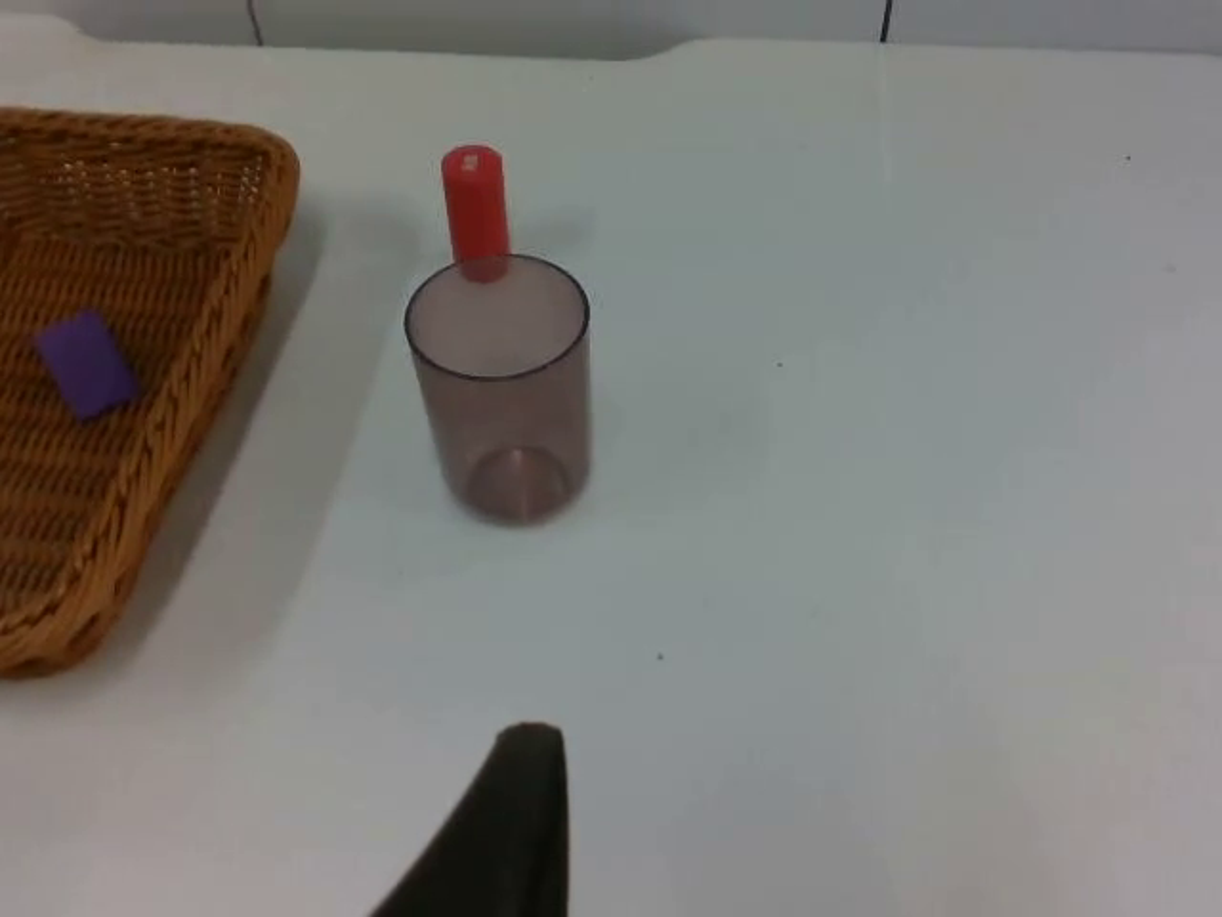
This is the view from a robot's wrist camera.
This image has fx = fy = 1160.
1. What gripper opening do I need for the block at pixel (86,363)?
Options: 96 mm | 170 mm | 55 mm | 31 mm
31 mm
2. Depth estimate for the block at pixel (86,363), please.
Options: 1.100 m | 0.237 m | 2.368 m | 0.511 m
0.511 m
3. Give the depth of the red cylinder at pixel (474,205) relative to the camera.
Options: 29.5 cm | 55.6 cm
55.6 cm
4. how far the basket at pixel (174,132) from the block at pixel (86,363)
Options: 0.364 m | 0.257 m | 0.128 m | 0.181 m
0.128 m
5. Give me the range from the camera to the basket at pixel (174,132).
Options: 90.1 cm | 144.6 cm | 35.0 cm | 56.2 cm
56.2 cm
